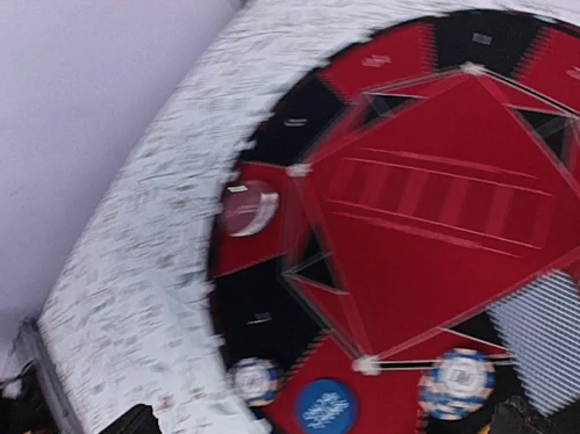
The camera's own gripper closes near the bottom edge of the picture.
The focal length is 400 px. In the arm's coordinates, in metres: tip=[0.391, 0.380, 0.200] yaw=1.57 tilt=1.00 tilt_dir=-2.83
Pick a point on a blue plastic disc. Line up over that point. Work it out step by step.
Blue plastic disc: at (326, 403)
Spot straight below the gripper: (446, 415)
Error right in the image ≈ -0.092 m
Error up in the image ≈ 0.016 m
Image right, in the arm's axes = (cos(yaw), sin(yaw)) = (cos(1.57), sin(1.57)) = (0.001, 1.000)
Image up, in the arm's axes = (-sin(yaw), cos(yaw)) = (-1.000, 0.001)
Move = error right * image right + error up * image up = -0.092 * (0.001, 1.000) + 0.016 * (-1.000, 0.001) = (-0.016, -0.092) m
Target = tip + move = (0.391, 0.380) + (-0.016, -0.092) = (0.375, 0.288) m
Length of the move = sqrt((-0.016)^2 + (-0.092)^2) = 0.093 m
Lined up before moving (within 0.02 m)? 0.093 >= 0.02, so no
